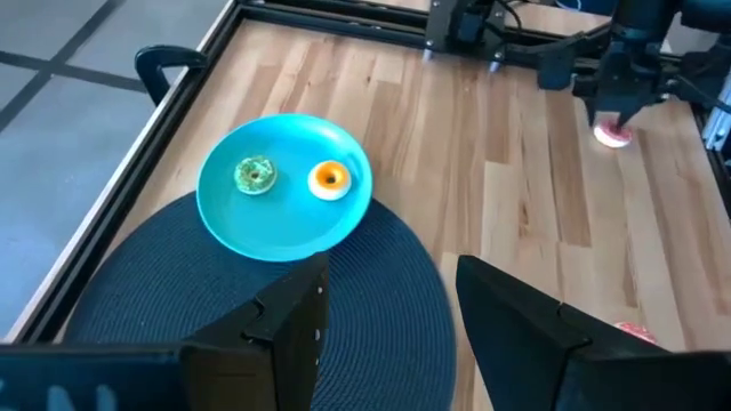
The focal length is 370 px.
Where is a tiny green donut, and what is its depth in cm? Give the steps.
Position in the image: (256, 172)
Edges: (234, 175), (275, 175)
Size in the image = 275 - 234 = 41 px
Real size: about 4.9 cm
Distance from the camera = focal length * real size / size in the image = 370 * 4.9 / 41 = 44.2 cm
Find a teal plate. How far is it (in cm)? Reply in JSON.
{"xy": [233, 223], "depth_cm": 43.0}
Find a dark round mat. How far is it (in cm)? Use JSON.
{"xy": [171, 298], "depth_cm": 38.5}
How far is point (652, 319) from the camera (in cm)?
40.9
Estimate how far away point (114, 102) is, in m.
1.68
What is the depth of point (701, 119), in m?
0.58
